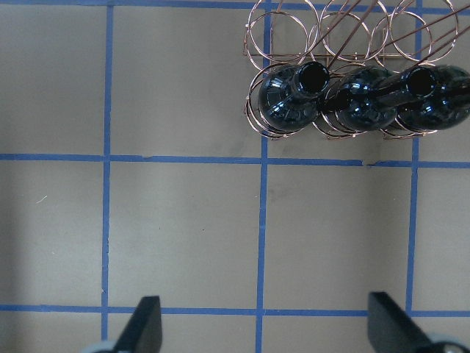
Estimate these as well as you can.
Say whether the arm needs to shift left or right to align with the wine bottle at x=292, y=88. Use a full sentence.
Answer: To line up with the wine bottle at x=292, y=88, the gripper must shift right.
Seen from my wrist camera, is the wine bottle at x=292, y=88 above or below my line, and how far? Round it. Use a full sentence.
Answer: The gripper's vertical error to the wine bottle at x=292, y=88, expressed in its own frame, is 0.12 meters up.
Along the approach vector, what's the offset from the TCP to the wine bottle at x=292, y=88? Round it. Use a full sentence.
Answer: Only counting the approach direction, the wine bottle at x=292, y=88 is forward of the fingertip plane by 0.15 meters.
